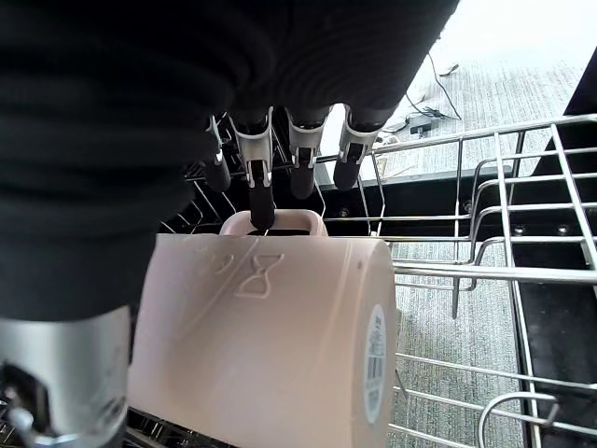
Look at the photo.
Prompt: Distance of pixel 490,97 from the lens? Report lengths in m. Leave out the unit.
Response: 1.012

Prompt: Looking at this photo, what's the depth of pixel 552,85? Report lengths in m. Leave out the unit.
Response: 0.941

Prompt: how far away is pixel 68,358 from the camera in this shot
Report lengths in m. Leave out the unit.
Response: 0.061

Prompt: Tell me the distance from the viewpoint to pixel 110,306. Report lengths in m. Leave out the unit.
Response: 0.064

